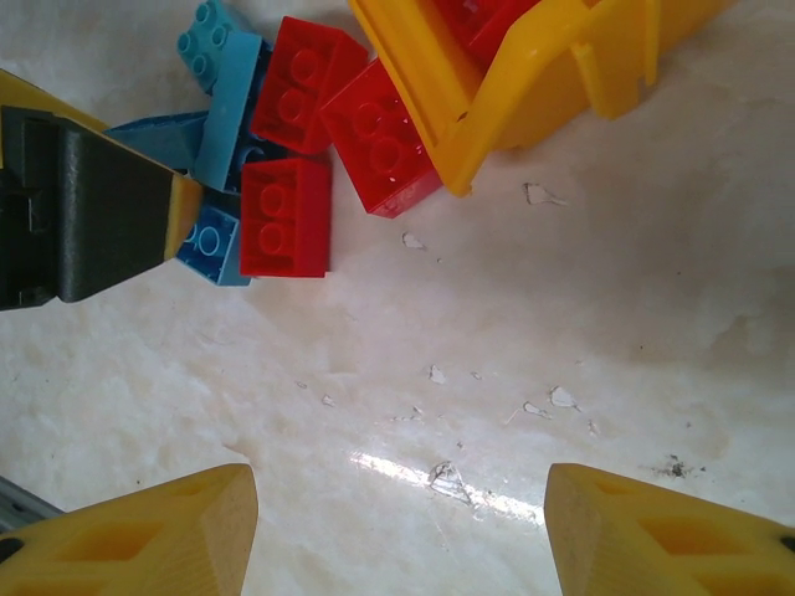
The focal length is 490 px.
Would a robot that believes the small red lego at (x=368, y=123) is further left than the blue brick at (x=211, y=248) in this view be mistaken?
[a] yes
[b] no
a
If the arm must stay on the far side of the small red lego at (x=368, y=123) from the blue brick at (x=211, y=248), which side of the small red lego at (x=368, y=123) should it be on, right or left?
[a] left
[b] right
b
